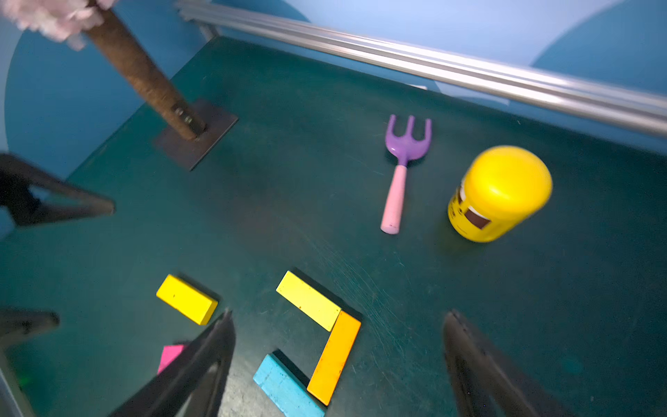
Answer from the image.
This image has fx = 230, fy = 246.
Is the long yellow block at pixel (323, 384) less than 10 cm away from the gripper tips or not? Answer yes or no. no
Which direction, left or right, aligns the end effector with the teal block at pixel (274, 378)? left
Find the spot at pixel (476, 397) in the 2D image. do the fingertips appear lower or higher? higher
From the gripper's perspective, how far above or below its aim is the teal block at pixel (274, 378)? down 21.7 cm
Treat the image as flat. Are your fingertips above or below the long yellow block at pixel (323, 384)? above
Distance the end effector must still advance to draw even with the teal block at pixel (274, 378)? 9.9 cm
